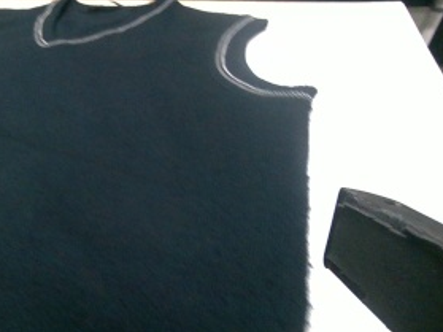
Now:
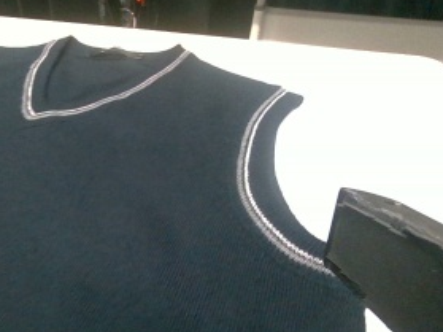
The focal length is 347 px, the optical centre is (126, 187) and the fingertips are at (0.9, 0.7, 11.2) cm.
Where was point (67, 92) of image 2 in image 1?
[72, 31]
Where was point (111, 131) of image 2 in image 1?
[112, 50]
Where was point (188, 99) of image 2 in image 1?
[173, 28]
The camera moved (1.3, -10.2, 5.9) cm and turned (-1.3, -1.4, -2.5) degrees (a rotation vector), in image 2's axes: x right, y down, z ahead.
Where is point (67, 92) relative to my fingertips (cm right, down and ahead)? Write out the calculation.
Same point in image 1: (72, 31)
Lens distortion: small
Without the rotation = (72, 31) rotated by (1.3, 1.4, 2.5) degrees = (87, 20)
Parallax in y = 20 - 92 = -72 px
Pixels from centre = 20 - 187 = -167 px
Depth = (focal length * move down - pixels from centre * move ahead) / parallax = (347 * (-10.2) - (-167) * 5.9) / (-72) = (-3539.4 - (-985.3)) / (-72) = -2554.1 / (-72) = 35.5 cm
Right of the camera = (x - centre x) * depth / focal length = (67 - 126) * 35.5 / 347 = -6.0 cm
Down from the camera = (y - centre y) * depth / focal length = (92 - 187) * 35.5 / 347 = -9.7 cm
Offset = (right, down, depth) - fingertips = (-6.0, -9.7, 35.5) - (0.9, 0.7, 11.2) = (-6.9, -10.4, 24.3) cm
Would closing now pinch that exact spot? no
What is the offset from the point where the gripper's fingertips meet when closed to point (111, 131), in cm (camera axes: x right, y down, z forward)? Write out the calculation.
Same point in image 1: (112, 50)
Lens distortion: small
Without the rotation = (112, 50) rotated by (1.3, 1.4, 2.5) degrees = (127, 41)
Parallax in y = 41 - 131 = -90 px
Pixels from centre = 41 - 187 = -146 px
Depth = (focal length * move down - pixels from centre * move ahead) / parallax = (347 * (-10.2) - (-146) * 5.9) / (-90) = (-3539.4 - (-861.4)) / (-90) = -2678 / (-90) = 29.8 cm
Right of the camera = (x - centre x) * depth / focal length = (111 - 126) * 29.8 / 347 = -1.3 cm
Down from the camera = (y - centre y) * depth / focal length = (131 - 187) * 29.8 / 347 = -4.8 cm
Offset = (right, down, depth) - fingertips = (-1.3, -4.8, 29.8) - (0.9, 0.7, 11.2) = (-2.2, -5.5, 18.6) cm
Would closing now pinch that exact spot? no
